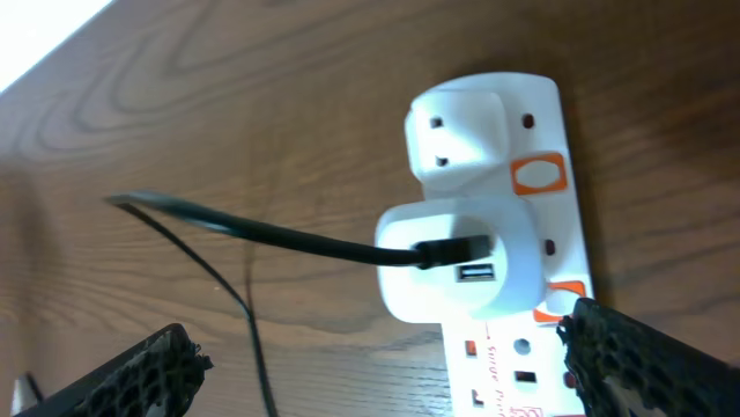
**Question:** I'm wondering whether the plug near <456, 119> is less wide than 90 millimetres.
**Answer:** Yes.

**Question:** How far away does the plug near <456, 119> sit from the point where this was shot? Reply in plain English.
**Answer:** Relative to the camera, the plug near <456, 119> sits at a depth of 17.2 centimetres.

